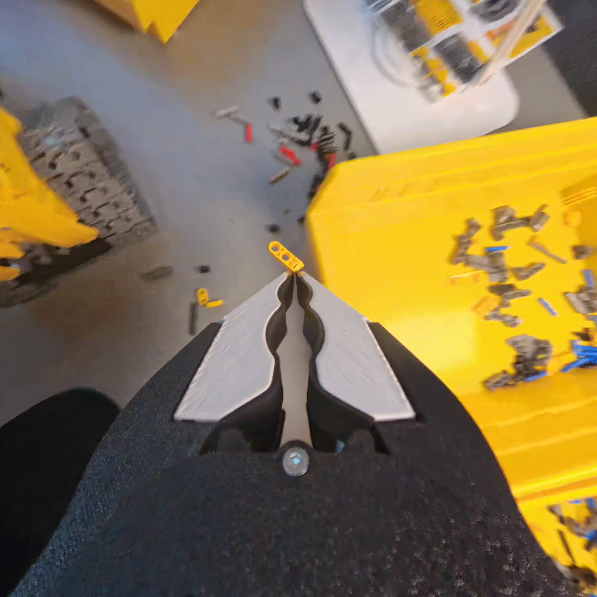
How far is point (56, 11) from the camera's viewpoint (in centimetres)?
25.5

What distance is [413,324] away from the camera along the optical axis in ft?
0.815

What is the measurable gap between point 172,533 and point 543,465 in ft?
0.708

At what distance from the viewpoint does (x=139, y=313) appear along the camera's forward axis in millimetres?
241

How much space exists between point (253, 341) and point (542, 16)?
0.488 m

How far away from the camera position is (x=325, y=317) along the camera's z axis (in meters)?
0.099

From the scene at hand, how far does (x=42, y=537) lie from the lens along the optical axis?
20.5 centimetres

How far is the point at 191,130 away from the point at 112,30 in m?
0.132

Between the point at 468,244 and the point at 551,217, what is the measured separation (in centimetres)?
10.5

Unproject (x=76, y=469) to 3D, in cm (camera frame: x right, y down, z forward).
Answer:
(-18.7, 14.3, 21.0)

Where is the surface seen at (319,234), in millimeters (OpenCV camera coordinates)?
(17, -52, 203)

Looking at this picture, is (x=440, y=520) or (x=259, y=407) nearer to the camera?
(x=440, y=520)

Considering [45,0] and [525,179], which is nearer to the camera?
[525,179]

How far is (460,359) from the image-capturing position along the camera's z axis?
24.9cm

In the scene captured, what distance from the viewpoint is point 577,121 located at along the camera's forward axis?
0.164 meters

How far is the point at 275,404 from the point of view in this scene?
7.2cm

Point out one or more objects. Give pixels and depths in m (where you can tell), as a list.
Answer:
- yellow parts bin [372,245]: 0.253 m
- small yellow three-hole beam [285,256]

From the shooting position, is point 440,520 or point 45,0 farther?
point 45,0
